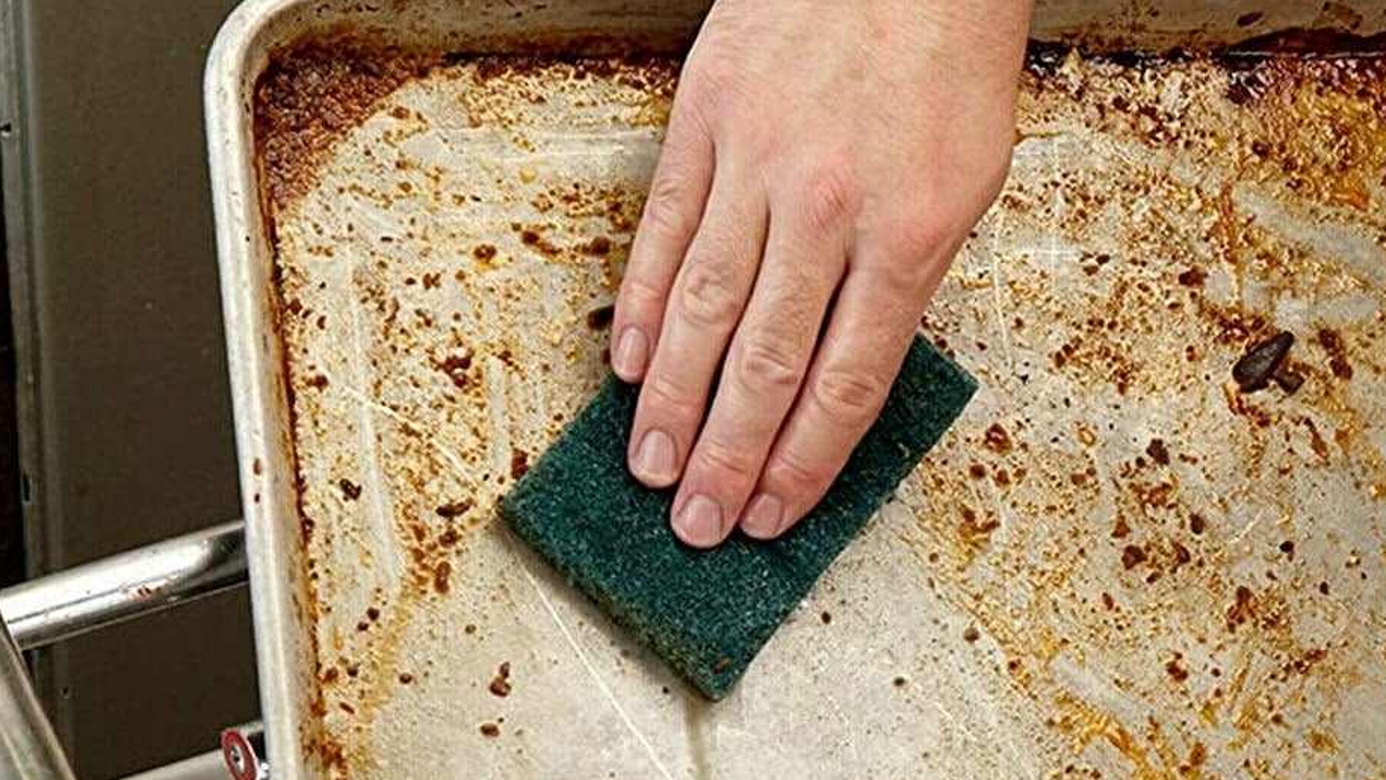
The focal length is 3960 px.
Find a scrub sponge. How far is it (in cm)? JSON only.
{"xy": [736, 572], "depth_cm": 117.2}
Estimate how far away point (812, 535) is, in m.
1.19
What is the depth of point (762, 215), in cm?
117.3
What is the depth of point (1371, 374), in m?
1.26
